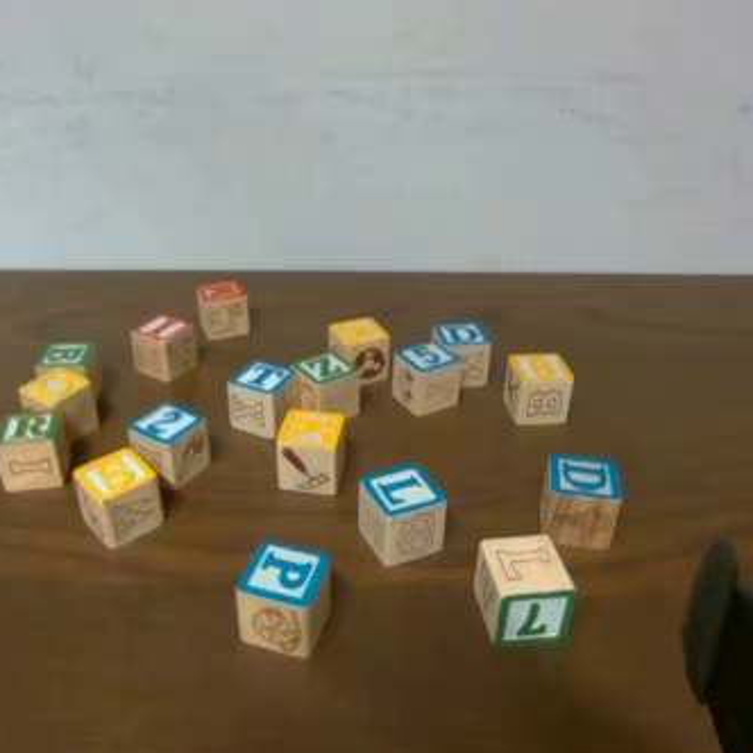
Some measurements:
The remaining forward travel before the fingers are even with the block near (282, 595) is 15.0 cm.
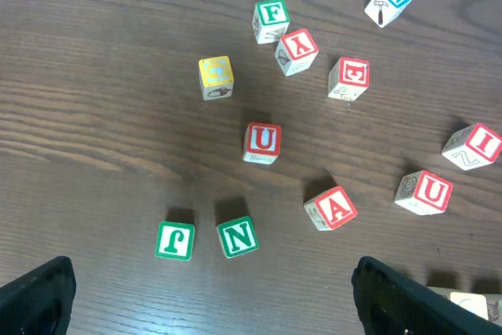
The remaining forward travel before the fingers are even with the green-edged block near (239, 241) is 13.2 cm.
